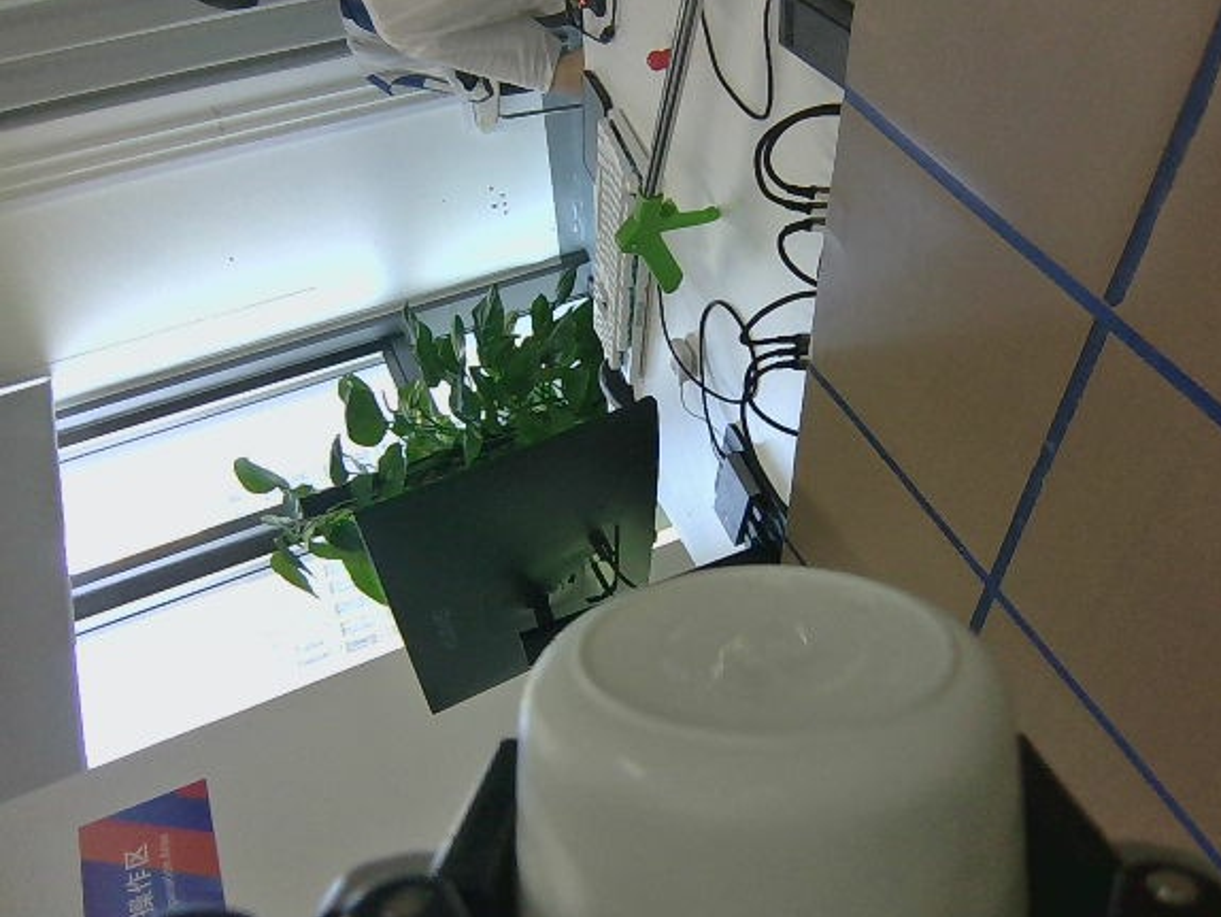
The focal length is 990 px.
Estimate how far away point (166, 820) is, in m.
2.376
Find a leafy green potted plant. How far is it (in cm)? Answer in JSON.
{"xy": [507, 379], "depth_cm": 301.9}
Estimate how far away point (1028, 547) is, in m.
0.610
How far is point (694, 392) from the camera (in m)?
1.291
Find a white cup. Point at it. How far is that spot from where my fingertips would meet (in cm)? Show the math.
Where the fingertips would meet: pixel (757, 779), depth ≈ 16.0 cm
White cup: pixel (768, 747), depth ≈ 12.1 cm
Forward = object depth - fingertip depth = 12.1 - 16.0 = -3.9 cm
Right of the fingertips ≈ -0.2 cm
Down from the fingertips ≈ -1.8 cm
Distance = √(forward² + right² + down²) = √((-3.9)² + (-0.2)² + (-1.8)²) = 4.3 cm
